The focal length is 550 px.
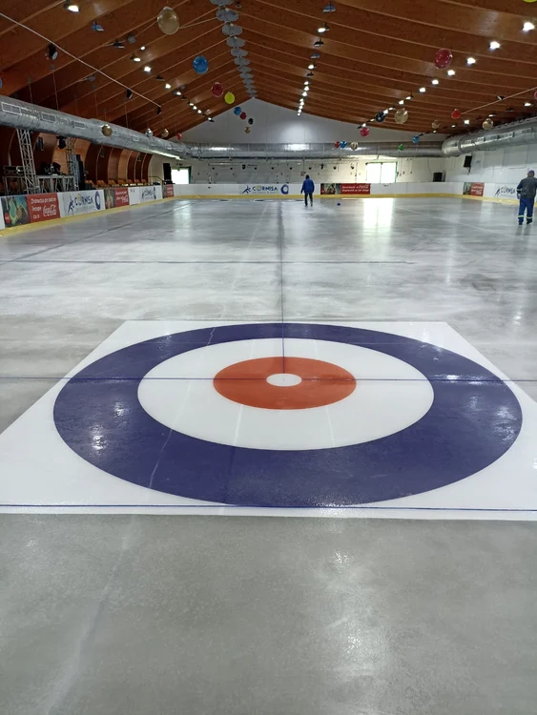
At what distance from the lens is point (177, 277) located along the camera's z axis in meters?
9.70

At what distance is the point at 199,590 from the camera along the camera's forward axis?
2.24 m

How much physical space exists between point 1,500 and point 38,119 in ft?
68.9

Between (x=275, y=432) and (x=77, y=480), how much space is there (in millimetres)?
1295

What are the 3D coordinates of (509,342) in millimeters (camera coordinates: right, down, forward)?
(2551, -156, 5809)

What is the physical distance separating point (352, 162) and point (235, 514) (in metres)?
50.2

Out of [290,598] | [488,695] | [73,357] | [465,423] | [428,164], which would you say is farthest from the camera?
[428,164]

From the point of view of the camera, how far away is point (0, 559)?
8.04 ft

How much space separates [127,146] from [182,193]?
13.9 metres

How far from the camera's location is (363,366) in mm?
5039

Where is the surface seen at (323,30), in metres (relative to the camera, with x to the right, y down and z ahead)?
(1.93, -11.41, 19.14)

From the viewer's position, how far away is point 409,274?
32.6 ft

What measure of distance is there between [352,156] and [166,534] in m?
47.8

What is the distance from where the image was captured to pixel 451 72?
24484 mm

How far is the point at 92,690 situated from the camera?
1792 millimetres

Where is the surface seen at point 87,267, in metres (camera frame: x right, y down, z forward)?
(-3.61, -1.79, 10.94)

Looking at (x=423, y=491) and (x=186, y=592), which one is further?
(x=423, y=491)

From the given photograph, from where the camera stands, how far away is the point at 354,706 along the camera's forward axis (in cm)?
173

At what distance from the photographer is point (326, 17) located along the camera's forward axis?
18.9 meters

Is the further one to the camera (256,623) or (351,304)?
(351,304)

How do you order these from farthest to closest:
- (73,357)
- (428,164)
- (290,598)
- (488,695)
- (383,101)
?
(428,164) → (383,101) → (73,357) → (290,598) → (488,695)

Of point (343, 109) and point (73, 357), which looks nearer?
point (73, 357)

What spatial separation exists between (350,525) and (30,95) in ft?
87.3
